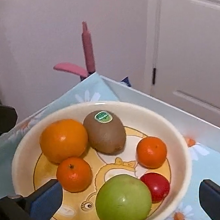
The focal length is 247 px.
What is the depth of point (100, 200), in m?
0.221
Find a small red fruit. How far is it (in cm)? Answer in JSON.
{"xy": [156, 186], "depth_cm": 24.6}
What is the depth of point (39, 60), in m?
0.825
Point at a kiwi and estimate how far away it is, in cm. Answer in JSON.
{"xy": [104, 136], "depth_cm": 29.3}
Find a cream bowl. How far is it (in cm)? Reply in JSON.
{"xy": [184, 153], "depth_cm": 27.6}
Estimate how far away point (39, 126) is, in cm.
30.5
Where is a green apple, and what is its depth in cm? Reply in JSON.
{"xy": [123, 202], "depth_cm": 21.1}
